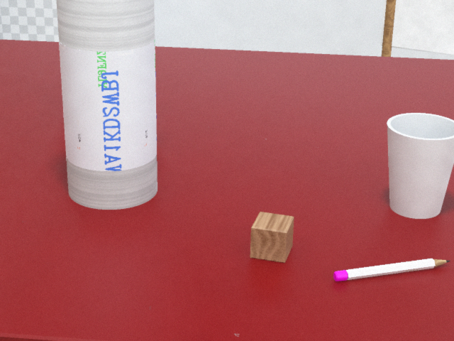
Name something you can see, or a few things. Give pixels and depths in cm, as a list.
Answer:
- pencil (387,269): 72.6 cm

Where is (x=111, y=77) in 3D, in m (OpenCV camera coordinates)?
(-0.103, -0.082, 0.777)

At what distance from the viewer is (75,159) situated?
0.822m

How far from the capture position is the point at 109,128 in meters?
0.796

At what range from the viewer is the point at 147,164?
833 mm

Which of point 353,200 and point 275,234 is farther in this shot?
point 353,200

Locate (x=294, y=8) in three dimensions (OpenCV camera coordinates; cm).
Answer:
(28.9, -69.5, 375.9)

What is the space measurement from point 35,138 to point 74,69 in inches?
9.05

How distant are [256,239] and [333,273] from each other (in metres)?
0.072

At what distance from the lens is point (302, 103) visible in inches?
43.76

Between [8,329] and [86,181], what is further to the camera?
[86,181]

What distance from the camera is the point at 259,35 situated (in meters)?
3.875

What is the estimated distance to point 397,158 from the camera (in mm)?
806

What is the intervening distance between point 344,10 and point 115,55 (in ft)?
9.876

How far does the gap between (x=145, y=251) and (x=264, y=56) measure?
601 millimetres

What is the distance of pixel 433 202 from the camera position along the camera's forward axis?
81.7 cm

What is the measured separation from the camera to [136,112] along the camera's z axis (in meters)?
0.801
